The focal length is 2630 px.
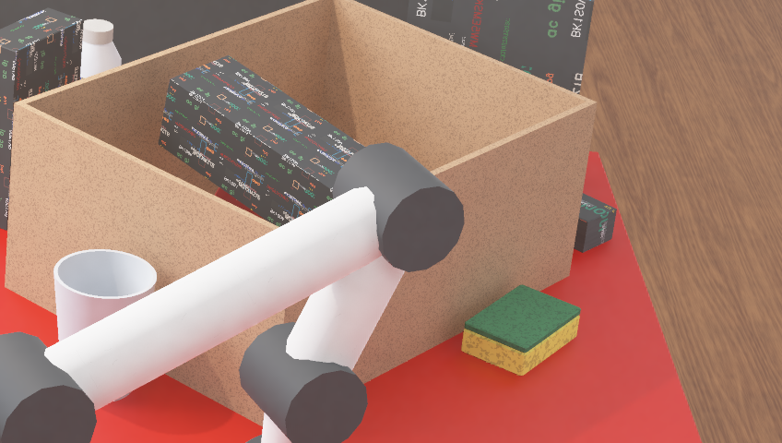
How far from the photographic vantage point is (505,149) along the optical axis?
2.166m

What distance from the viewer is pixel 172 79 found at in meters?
2.183

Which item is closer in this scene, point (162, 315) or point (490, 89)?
point (162, 315)

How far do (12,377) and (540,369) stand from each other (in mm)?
590

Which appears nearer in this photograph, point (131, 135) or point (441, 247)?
point (441, 247)

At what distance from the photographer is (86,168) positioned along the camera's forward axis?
209.3 cm

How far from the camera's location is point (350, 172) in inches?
74.19

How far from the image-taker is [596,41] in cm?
512.3

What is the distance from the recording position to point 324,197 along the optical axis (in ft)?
6.910

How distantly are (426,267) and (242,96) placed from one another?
0.367 meters

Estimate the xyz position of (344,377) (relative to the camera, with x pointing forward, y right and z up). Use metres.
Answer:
(1.885, -0.033, -0.112)

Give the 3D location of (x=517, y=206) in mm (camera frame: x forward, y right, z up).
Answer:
(2217, 107, 13)

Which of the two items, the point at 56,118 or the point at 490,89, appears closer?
the point at 56,118

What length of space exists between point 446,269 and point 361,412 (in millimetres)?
281

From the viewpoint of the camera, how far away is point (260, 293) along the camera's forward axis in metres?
1.805

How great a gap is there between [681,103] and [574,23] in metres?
2.532

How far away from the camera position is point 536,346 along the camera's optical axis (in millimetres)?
2168

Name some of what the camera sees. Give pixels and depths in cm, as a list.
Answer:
- sponge [520,329]: 217.6 cm
